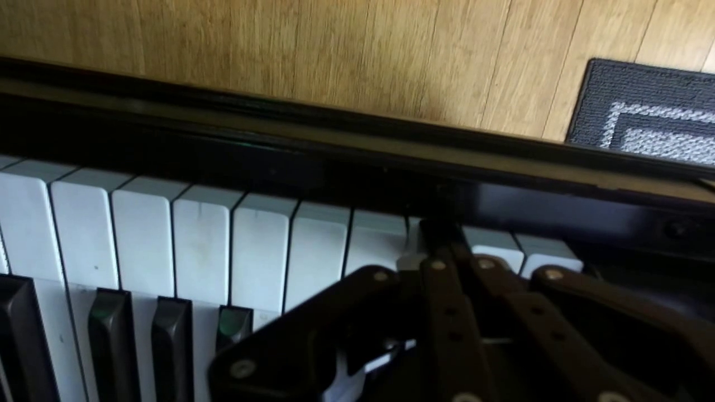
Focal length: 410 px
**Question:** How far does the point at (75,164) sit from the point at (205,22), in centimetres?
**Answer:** about 77.2 cm

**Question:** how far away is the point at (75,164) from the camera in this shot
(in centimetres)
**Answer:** about 17.1 cm

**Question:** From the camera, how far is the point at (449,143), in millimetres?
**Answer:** about 205 mm

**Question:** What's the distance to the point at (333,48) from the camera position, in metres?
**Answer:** about 0.836 m

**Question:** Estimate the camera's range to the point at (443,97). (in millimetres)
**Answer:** about 856 mm

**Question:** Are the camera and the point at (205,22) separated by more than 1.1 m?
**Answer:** no

